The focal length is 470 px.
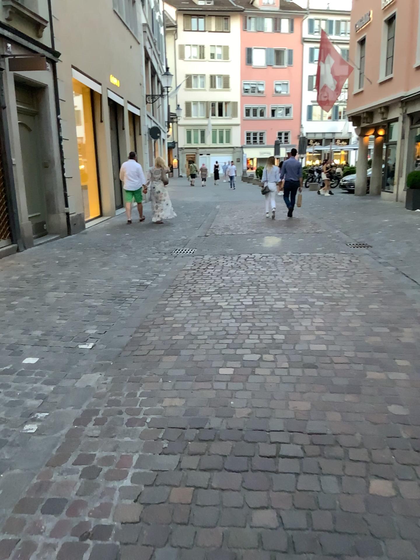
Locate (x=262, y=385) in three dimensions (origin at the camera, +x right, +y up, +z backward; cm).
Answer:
(32, -67, -281)

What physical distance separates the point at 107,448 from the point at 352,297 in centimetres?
306

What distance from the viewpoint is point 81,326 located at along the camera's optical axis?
398 centimetres

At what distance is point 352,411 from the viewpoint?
97.5 inches

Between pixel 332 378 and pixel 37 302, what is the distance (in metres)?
3.02

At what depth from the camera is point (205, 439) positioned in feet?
7.39

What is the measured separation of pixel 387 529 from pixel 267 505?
436 millimetres

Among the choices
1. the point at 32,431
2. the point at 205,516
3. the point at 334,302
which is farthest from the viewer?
the point at 334,302

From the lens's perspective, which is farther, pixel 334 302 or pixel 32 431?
pixel 334 302

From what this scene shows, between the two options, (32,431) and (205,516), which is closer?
(205,516)

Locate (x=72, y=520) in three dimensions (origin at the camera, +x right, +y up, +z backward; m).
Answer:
(-0.52, -0.94, -1.78)

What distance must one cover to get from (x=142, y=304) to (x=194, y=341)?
3.76 ft

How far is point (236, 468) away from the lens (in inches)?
80.0

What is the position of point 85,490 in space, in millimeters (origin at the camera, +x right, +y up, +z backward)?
(-517, -902, -1946)

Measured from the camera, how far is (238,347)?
3.41m

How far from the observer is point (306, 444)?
219 centimetres

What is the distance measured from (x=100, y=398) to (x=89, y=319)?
1.51 metres

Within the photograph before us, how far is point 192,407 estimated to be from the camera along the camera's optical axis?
258 cm

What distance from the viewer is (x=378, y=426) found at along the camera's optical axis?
2.33m

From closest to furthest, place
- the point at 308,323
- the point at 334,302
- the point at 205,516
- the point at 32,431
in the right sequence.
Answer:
the point at 205,516 < the point at 32,431 < the point at 308,323 < the point at 334,302

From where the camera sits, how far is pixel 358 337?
3.55m

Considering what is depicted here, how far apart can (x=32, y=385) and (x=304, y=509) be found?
188cm
